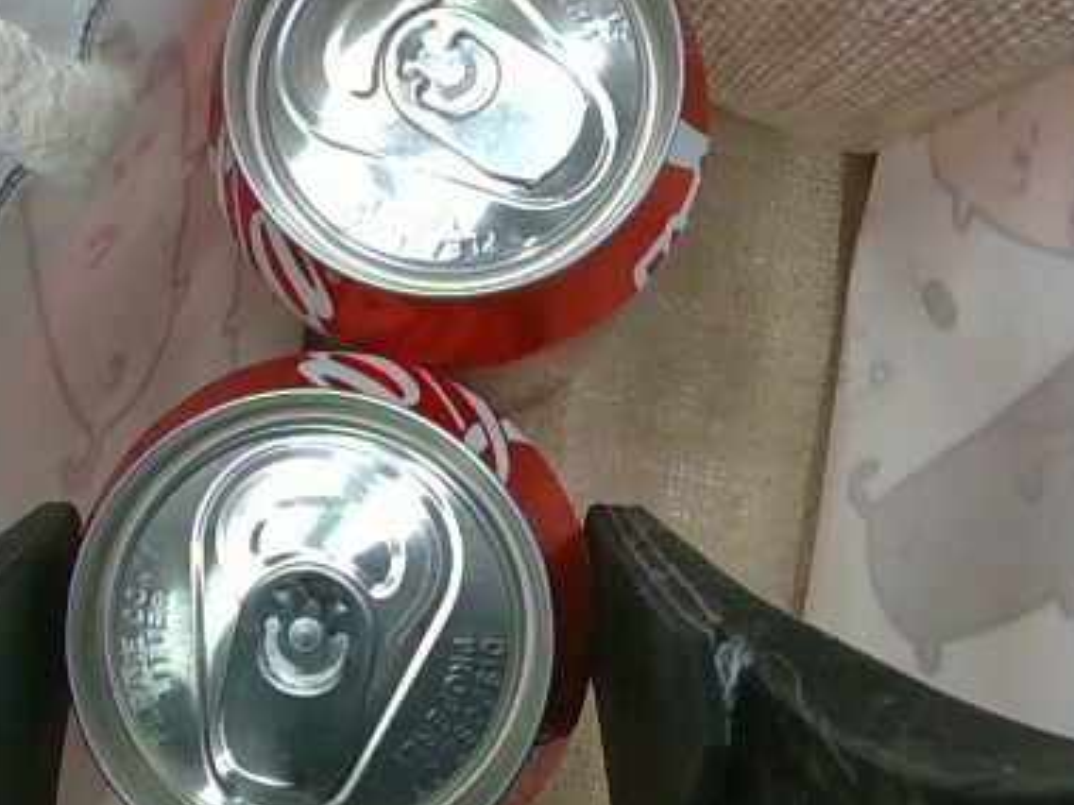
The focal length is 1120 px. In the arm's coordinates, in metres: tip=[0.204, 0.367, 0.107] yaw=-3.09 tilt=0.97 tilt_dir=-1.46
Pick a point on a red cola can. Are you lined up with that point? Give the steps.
Red cola can: pixel (321, 625)
Spot straight below the gripper: (339, 524)
Error right in the image ~ 0.001 m
Error up in the image ~ -0.010 m
Image right, in the arm's axes = (cos(yaw), sin(yaw)) = (cos(-3.09), sin(-3.09)) = (-0.999, -0.052)
Image up, in the arm's axes = (-sin(yaw), cos(yaw)) = (0.052, -0.999)
Move = error right * image right + error up * image up = 0.001 * (-0.999, -0.052) + (-0.010) * (0.052, -0.999) = (-0.002, 0.010) m
Goal = tip + move = (0.204, 0.367) + (-0.002, 0.010) = (0.202, 0.377) m
Distance to move = sqrt((-0.002)**2 + 0.010**2) = 0.010 m
Lined up (within 0.02 m)? 0.010 < 0.02, so yes
